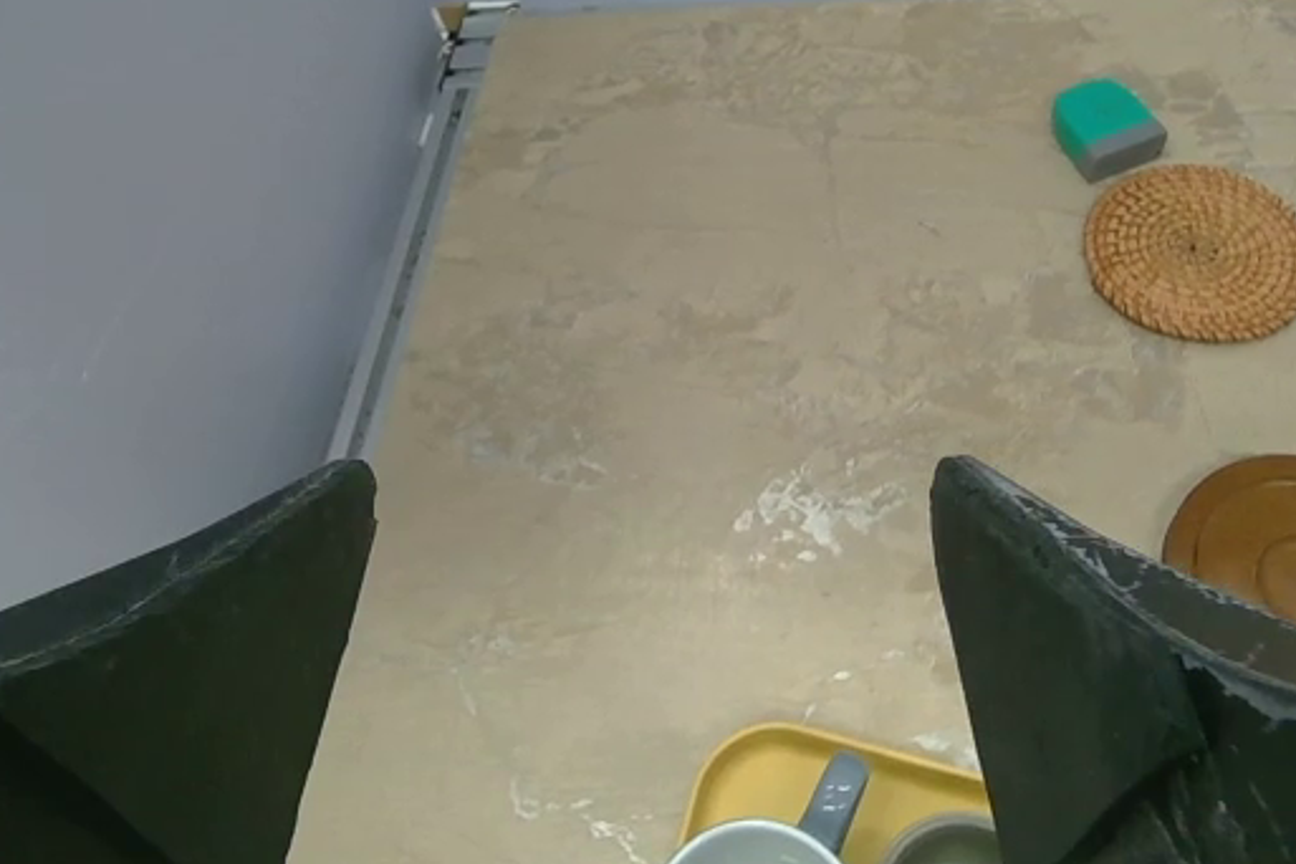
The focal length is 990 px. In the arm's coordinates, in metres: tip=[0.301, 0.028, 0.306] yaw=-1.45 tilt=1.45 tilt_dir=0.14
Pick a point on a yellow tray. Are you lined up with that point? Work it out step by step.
Yellow tray: at (761, 774)
Going straight down, the gripper lands at: (794, 802)
Gap right in the image ≈ -0.012 m
Gap up in the image ≈ 0.011 m
Image right, in the arm's axes = (cos(yaw), sin(yaw)) = (cos(-1.45), sin(-1.45)) = (0.121, -0.993)
Image up, in the arm's axes = (-sin(yaw), cos(yaw)) = (0.993, 0.121)
Move = gap right × image right + gap up × image up = -0.012 × (0.121, -0.993) + 0.011 × (0.993, 0.121) = (0.009, 0.013) m
New position = tip + move = (0.301, 0.028) + (0.009, 0.013) = (0.310, 0.041) m
Distance to move = √(0.009² + 0.013²) = 0.016 m
Lined up (within 0.02 m)? 0.016 < 0.02, so yes
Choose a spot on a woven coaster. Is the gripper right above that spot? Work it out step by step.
Woven coaster: at (1201, 253)
Going straight down, the gripper lands at: (794, 802)
Gap right in the image ≈ 0.216 m
Gap up in the image ≈ 0.237 m
Image right, in the arm's axes = (cos(yaw), sin(yaw)) = (cos(-1.45), sin(-1.45)) = (0.121, -0.993)
Image up, in the arm's axes = (-sin(yaw), cos(yaw)) = (0.993, 0.121)
Move = gap right × image right + gap up × image up = 0.216 × (0.121, -0.993) + 0.237 × (0.993, 0.121) = (0.261, -0.186) m
New position = tip + move = (0.301, 0.028) + (0.261, -0.186) = (0.562, -0.158) m
Distance to move = √(0.261² + (-0.186)²) = 0.320 m
Lined up (within 0.02 m)? 0.320 ≥ 0.02, so no
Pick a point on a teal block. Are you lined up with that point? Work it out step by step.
Teal block: at (1105, 127)
Going straight down, the gripper lands at: (794, 802)
Gap right in the image ≈ 0.184 m
Gap up in the image ≈ 0.311 m
Image right, in the arm's axes = (cos(yaw), sin(yaw)) = (cos(-1.45), sin(-1.45)) = (0.121, -0.993)
Image up, in the arm's axes = (-sin(yaw), cos(yaw)) = (0.993, 0.121)
Move = gap right × image right + gap up × image up = 0.184 × (0.121, -0.993) + 0.311 × (0.993, 0.121) = (0.331, -0.145) m
New position = tip + move = (0.301, 0.028) + (0.331, -0.145) = (0.632, -0.117) m
Distance to move = √(0.331² + (-0.145)²) = 0.361 m
Lined up (within 0.02 m)? 0.361 ≥ 0.02, so no
